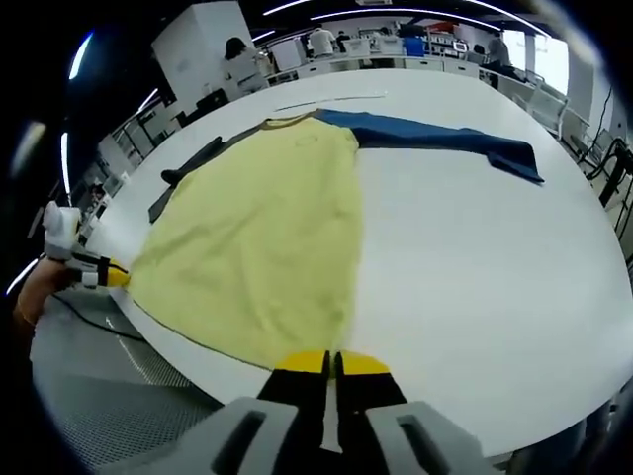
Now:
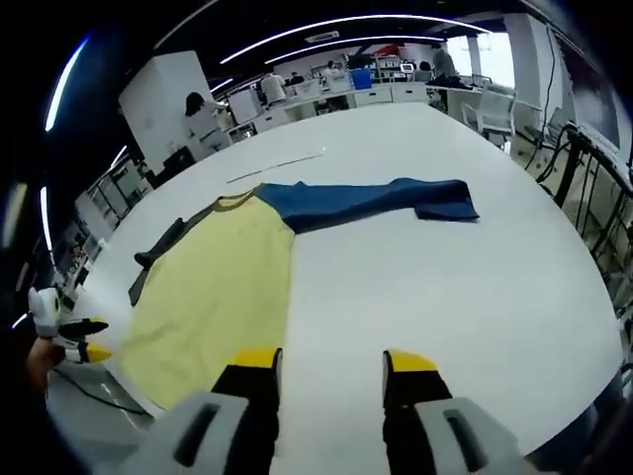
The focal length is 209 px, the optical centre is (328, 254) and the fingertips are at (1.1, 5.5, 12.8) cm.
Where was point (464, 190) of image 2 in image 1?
[530, 153]
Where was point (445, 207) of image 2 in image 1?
[514, 163]
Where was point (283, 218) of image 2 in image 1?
[351, 128]
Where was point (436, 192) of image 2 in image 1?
[507, 146]
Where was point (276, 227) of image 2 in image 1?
[342, 137]
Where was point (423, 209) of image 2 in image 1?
[496, 158]
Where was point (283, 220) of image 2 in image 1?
[351, 130]
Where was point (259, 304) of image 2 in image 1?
[318, 209]
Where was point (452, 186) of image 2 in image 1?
[520, 146]
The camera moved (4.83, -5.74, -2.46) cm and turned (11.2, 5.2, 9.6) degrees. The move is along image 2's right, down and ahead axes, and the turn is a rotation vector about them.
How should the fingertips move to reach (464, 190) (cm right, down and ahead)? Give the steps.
Match in image 1: (530, 153)
Lens distortion: too large to triangulate
Depth by eye ≈ 23.2 cm
Right of the camera ≈ 18.6 cm
Down from the camera ≈ -8.8 cm
From the fingertips = (right, down, depth) − fingertips = (18.6, -8.8, 23.2) − (1.1, 5.5, 12.8) = (17.5, -14.3, 10.4) cm
Between the fingers? no
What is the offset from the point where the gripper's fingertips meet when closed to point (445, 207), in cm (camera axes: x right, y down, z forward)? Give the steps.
Match in image 1: (514, 163)
Lens distortion: too large to triangulate
Depth by eye ≈ 23.9 cm
Right of the camera ≈ 15.4 cm
Down from the camera ≈ -6.2 cm
From the fingertips = (right, down, depth) − fingertips = (15.4, -6.2, 23.9) − (1.1, 5.5, 12.8) = (14.3, -11.7, 11.1) cm
Between the fingers? no
